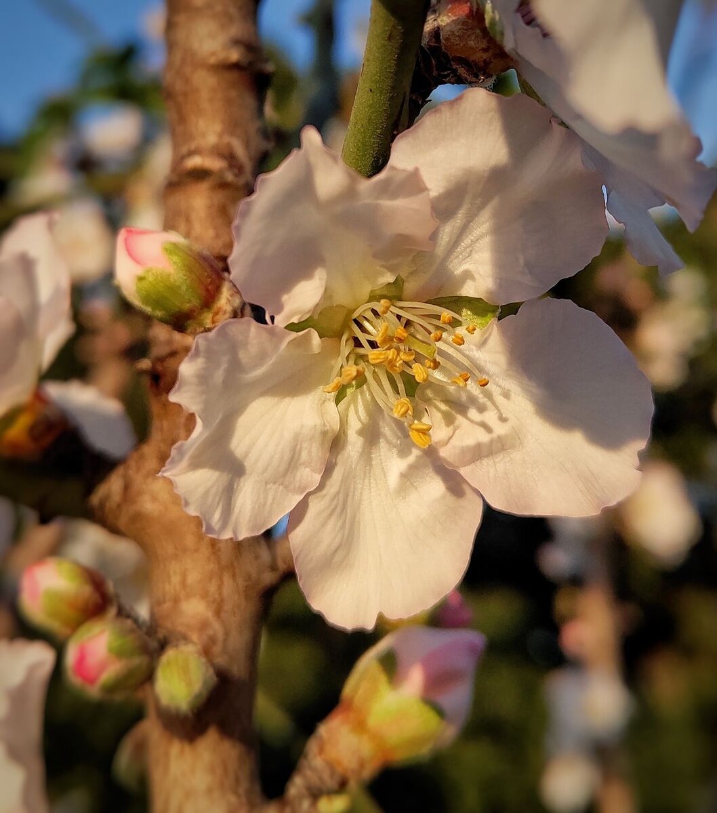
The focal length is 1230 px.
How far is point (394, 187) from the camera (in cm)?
9.0
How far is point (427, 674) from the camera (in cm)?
10.9
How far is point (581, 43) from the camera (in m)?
0.08
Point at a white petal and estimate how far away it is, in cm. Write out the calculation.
Location: (381, 524)
Endpoints: (370, 627), (391, 418)
Apparent size = √((391 - 370)² + (627 - 418)²) = 210 px
Actual size ≈ 1.7 cm
Depth = focal length × actual size / apparent size = 1230 × 1.7 / 210 = 10.0 cm
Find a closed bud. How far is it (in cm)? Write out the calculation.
Location: (403, 700)
Endpoints: (333, 763), (478, 633)
Apparent size = √((478 - 333)² + (763 - 633)²) = 195 px
Actual size ≈ 1.8 cm
Depth = focal length × actual size / apparent size = 1230 × 1.8 / 195 = 11.4 cm
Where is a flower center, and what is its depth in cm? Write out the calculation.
Location: (403, 358)
Endpoints: (340, 354), (472, 362)
Apparent size = √((472 - 340)² + (362 - 354)²) = 132 px
Actual size ≈ 1.2 cm
Depth = focal length × actual size / apparent size = 1230 × 1.2 / 132 = 11.2 cm
